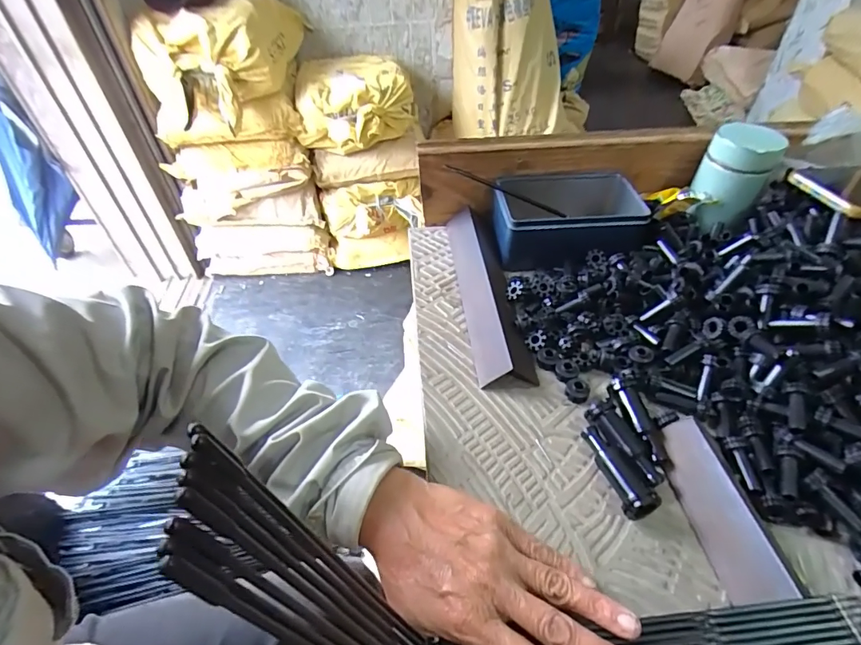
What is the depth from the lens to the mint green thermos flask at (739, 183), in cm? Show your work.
Edge pixels: (759, 124), (705, 232)
Physical span across the view ≈ 12.5 cm
Span in pixels = √((759 − 705)² + (232 − 124)²) = 121 px
Focal length ≈ 450 px
Depth = focal length × physical span ÷ span in pixels = 450 × 12.5 ÷ 121 = 46.5 cm
